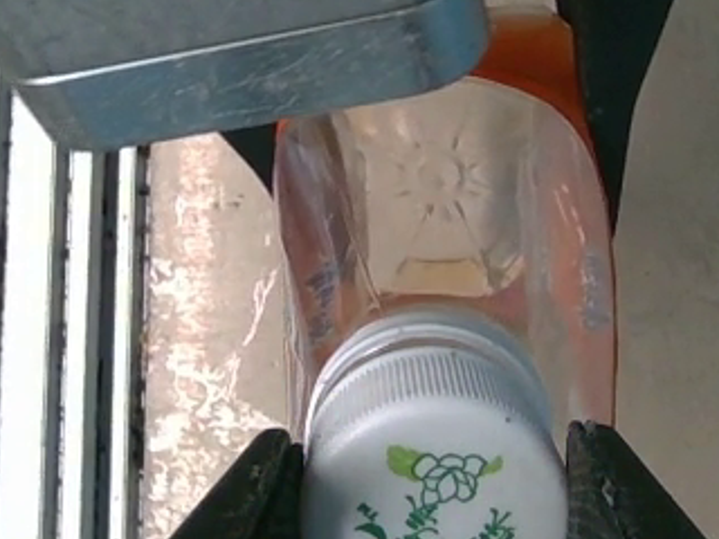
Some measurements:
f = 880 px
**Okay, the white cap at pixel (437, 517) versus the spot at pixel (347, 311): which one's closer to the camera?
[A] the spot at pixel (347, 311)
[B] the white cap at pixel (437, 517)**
B

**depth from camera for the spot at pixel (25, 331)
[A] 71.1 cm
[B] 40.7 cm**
B

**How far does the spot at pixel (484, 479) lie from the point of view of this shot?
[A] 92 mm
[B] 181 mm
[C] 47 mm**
A

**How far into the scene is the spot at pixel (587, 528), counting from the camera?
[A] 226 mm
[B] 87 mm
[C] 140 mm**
B

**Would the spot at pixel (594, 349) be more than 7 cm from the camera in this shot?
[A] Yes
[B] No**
A

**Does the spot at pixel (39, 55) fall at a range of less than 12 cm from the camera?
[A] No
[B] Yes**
B

